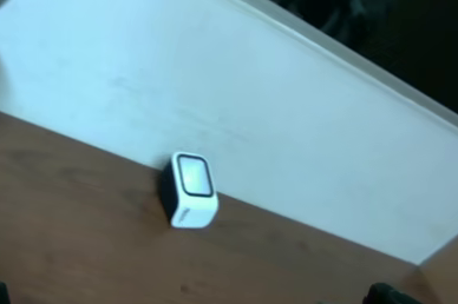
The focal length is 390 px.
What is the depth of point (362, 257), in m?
0.951
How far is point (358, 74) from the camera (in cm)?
68.8
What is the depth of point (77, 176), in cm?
66.7
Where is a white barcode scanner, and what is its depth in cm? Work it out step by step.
Position in the image: (187, 184)
Edge pixels: (188, 153), (188, 228)
Size in the image = 228 - 153 = 75 px
Physical size: about 13.6 cm
Distance from the camera = focal length * physical size / size in the image = 390 * 13.6 / 75 = 70.7 cm
